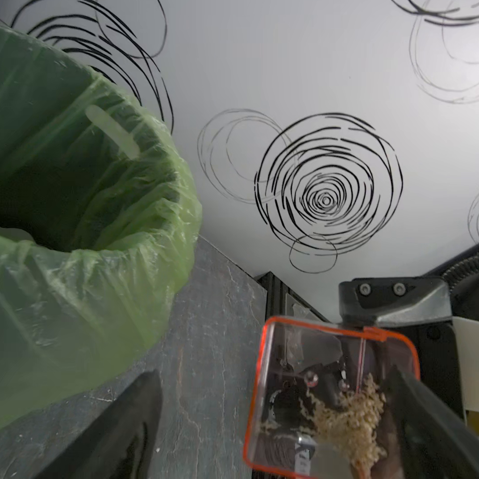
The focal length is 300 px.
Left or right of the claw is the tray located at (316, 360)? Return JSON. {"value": "right"}
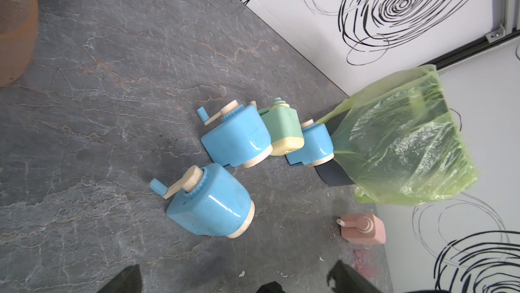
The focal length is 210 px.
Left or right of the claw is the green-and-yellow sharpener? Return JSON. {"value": "right"}
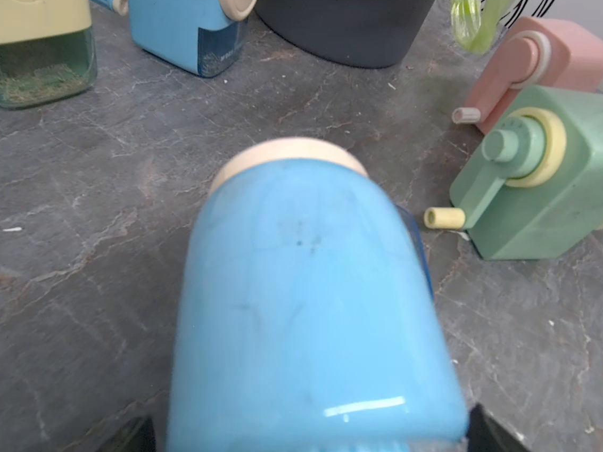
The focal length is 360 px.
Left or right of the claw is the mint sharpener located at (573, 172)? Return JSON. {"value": "right"}
